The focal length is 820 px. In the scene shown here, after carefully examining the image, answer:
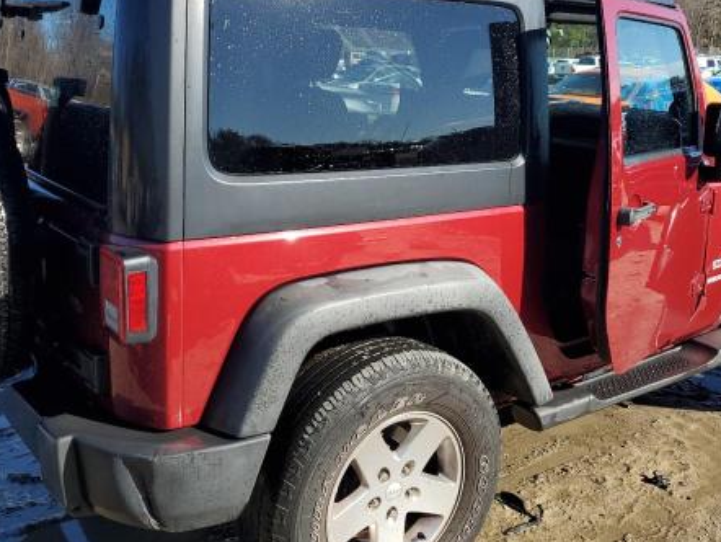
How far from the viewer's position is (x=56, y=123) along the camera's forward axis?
2.67 metres

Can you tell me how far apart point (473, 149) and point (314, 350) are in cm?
85

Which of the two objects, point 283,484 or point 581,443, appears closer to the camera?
point 283,484

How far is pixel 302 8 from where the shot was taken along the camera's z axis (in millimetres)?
2292

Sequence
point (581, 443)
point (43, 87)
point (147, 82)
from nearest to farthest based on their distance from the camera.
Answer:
point (147, 82) < point (43, 87) < point (581, 443)

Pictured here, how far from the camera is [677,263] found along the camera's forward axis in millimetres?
3380

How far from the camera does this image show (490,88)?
274 cm

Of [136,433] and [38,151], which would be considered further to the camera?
[38,151]

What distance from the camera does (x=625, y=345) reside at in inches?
125

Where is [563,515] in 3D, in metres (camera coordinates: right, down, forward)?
(0.82, 0.98, 3.29)

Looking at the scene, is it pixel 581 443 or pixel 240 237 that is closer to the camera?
pixel 240 237

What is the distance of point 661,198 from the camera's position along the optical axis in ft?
10.5

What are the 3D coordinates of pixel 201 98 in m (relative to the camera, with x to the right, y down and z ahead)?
(-0.42, -0.45, 2.14)

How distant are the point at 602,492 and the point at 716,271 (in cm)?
113

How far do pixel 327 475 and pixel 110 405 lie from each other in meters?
0.66

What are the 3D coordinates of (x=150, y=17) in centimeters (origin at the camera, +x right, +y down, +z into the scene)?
(-54, -65, 208)

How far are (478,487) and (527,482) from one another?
0.87 meters

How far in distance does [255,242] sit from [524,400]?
4.05 ft

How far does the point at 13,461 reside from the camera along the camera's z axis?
359 cm

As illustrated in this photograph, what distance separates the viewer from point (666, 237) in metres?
3.26

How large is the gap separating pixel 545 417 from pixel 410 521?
0.61 meters

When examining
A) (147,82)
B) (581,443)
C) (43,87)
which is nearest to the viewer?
(147,82)

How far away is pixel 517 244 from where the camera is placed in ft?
9.41
